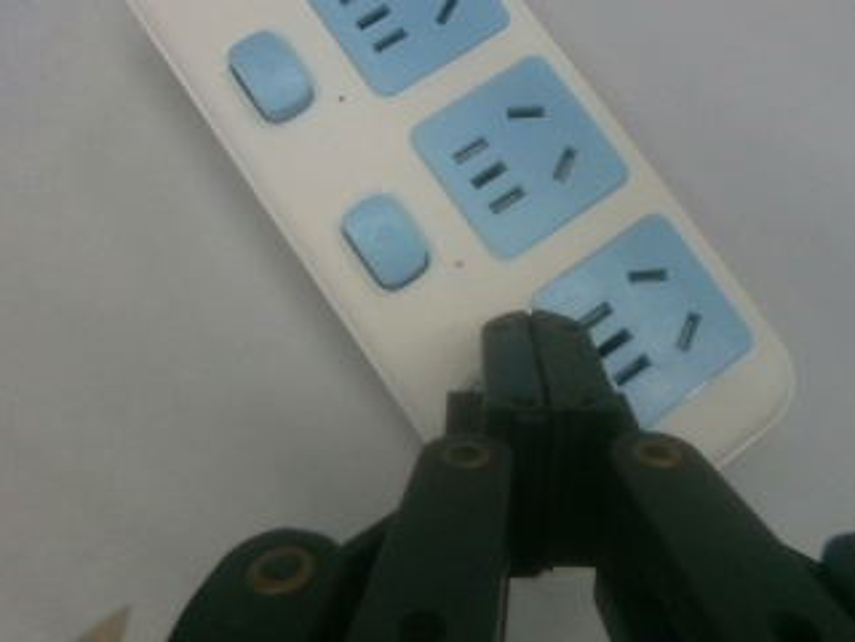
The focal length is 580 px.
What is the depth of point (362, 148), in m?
0.115
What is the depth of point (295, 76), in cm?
11.5
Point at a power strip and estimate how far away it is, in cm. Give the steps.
Pixel: (463, 193)
Endpoints: (332, 302), (600, 102)
Size in the image = sqrt((600 - 332)^2 + (302 - 102)^2) = 334 px
Physical size ≈ 6.8 cm
Depth = focal length * physical size / size in the image = 580 * 6.8 / 334 = 11.8 cm
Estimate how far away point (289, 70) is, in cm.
11.5
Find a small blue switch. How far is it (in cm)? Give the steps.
Pixel: (268, 70)
Endpoints: (246, 93), (295, 60)
Size in the image = sqrt((295 - 246)^2 + (93 - 60)^2) = 59 px
Physical size ≈ 1.2 cm
Depth = focal length * physical size / size in the image = 580 * 1.2 / 59 = 11.8 cm
